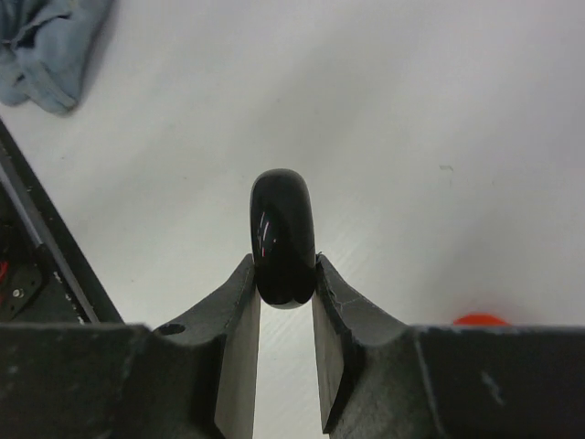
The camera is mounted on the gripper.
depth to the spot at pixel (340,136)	30.9 centimeters
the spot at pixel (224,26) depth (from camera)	38.8 centimeters
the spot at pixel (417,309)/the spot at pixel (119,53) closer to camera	the spot at pixel (417,309)
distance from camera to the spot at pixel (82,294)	38.9 centimeters
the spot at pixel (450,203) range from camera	26.4 centimeters
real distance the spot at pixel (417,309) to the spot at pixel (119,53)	45.7 centimeters
